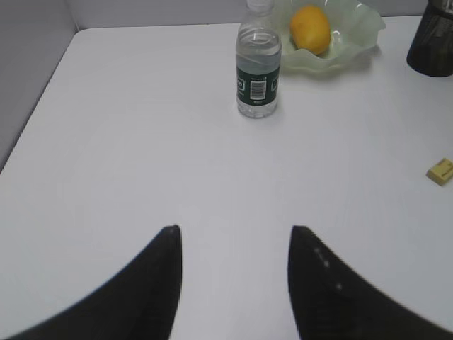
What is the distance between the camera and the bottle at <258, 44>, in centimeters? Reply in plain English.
Along the camera's viewing axis, the bottle at <258, 44> is 43.0 cm out.
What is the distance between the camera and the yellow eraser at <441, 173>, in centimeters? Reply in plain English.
Along the camera's viewing axis, the yellow eraser at <441, 173> is 41.2 cm out.
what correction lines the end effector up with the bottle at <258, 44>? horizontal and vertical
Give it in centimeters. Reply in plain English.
Before approaching the bottle at <258, 44>, the arm must first move 3.5 cm right and 4.7 cm up.
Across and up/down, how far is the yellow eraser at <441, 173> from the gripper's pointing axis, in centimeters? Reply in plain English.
In the gripper's frame, pointing the fingers straight at the yellow eraser at <441, 173> calls for a shift of 24.8 cm right and 9.3 cm down.
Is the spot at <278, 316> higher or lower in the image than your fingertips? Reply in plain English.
The spot at <278, 316> is lower in the image.
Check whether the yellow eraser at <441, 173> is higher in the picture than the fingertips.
Yes.
